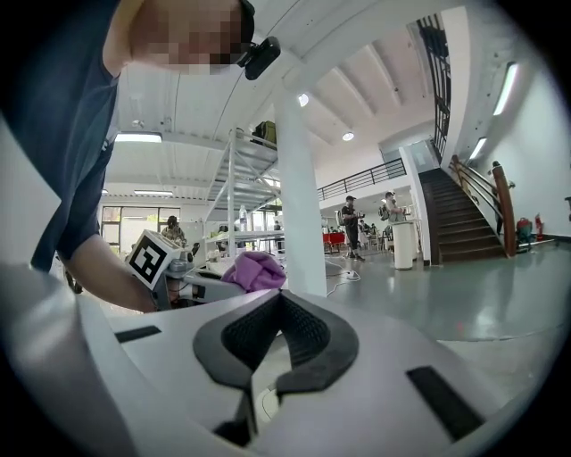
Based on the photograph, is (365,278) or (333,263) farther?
(333,263)

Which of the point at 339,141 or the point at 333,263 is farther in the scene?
the point at 339,141

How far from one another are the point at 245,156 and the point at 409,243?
2.551m

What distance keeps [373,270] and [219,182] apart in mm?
2828

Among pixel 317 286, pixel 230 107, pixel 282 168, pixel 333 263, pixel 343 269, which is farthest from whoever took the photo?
pixel 333 263

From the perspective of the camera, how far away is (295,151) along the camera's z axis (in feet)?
3.560

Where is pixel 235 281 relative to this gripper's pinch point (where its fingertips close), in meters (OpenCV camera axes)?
(-0.075, 0.039, 0.102)

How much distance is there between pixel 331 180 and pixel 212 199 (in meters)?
6.232

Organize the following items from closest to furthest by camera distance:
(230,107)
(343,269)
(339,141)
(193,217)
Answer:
(230,107) → (343,269) → (193,217) → (339,141)

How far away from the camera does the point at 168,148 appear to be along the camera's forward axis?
79.05 inches

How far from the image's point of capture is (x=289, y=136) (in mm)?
1104

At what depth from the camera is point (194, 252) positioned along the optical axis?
3739 millimetres

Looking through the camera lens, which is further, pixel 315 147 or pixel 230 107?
pixel 315 147

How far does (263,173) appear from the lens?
1768mm

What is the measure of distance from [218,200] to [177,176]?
3.065 meters

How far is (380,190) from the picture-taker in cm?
507.2

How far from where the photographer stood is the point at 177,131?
5.520 feet

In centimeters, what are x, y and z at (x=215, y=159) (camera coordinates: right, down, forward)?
(-160.6, -154.5, 273.7)

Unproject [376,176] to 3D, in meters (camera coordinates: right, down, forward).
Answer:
(4.149, -2.279, 5.287)

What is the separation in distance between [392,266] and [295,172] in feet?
7.553

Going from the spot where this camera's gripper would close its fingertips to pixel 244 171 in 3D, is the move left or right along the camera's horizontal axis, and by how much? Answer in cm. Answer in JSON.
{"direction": "left", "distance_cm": 52.3}

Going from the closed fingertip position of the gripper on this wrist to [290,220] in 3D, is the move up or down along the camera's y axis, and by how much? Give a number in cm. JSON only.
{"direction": "up", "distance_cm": 9.6}

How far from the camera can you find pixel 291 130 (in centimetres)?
110.2

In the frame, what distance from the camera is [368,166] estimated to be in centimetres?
550.0

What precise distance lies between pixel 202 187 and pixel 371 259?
198.12 inches

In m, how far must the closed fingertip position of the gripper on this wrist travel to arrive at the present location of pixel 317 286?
1.040

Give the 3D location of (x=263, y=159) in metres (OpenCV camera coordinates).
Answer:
(-0.246, -0.768, 1.449)
